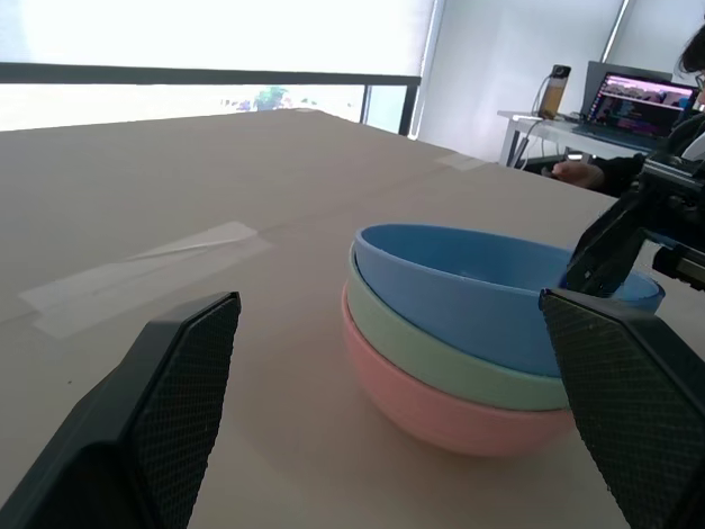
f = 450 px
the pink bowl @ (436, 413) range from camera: 7.6 in
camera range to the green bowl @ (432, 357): 7.3 in
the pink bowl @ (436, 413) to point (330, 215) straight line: 12.3 in
